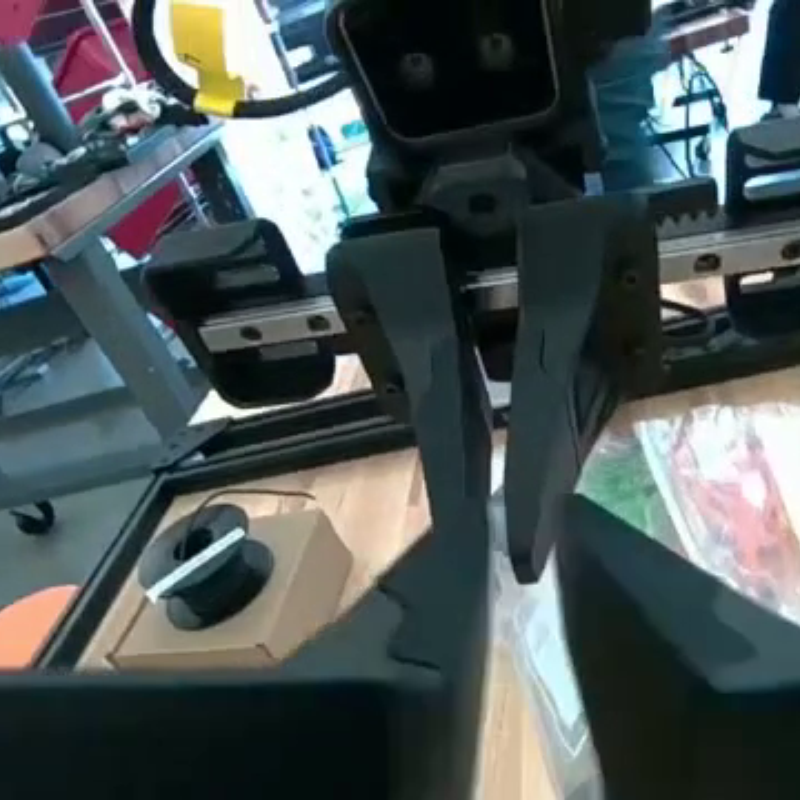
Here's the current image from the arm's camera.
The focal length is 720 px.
At what distance from the camera does the small cardboard box near (258, 636) appear? Reply in plain English.
=> Around 384 millimeters.
With respect to the gripper, is the small cardboard box near (258, 636) located on the left or on the right? Reply in plain English.
=> Left, as far as I can tell.
